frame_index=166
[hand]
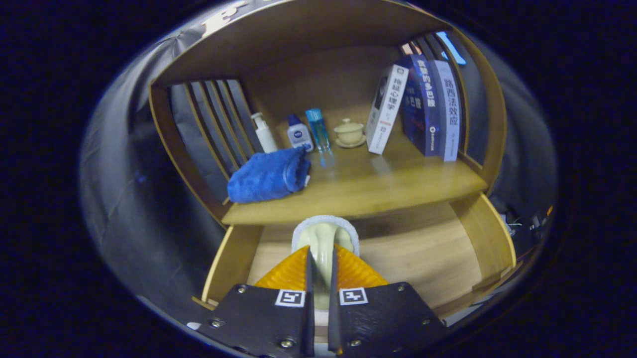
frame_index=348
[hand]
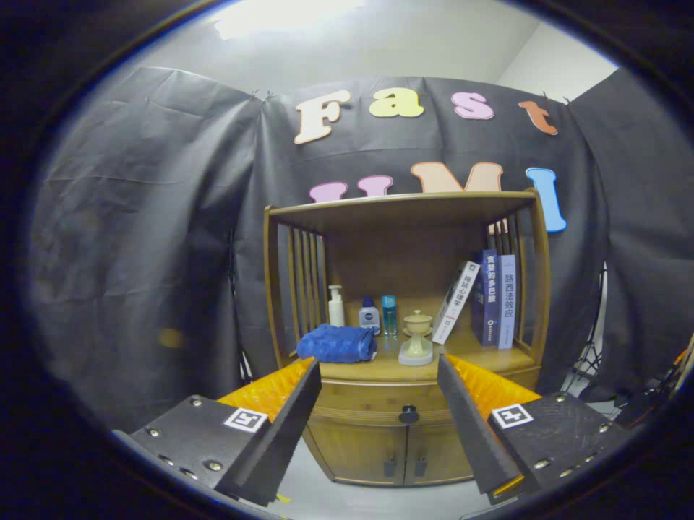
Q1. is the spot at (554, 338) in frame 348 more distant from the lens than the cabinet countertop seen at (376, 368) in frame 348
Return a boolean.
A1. true

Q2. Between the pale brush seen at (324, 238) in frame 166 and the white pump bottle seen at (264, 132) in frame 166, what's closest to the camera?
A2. pale brush

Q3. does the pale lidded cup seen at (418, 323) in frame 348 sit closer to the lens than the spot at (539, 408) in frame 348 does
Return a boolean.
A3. false

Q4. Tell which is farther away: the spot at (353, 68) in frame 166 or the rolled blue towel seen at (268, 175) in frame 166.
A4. spot at (353, 68) in frame 166

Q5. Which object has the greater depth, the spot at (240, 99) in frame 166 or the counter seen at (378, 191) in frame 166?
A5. spot at (240, 99) in frame 166

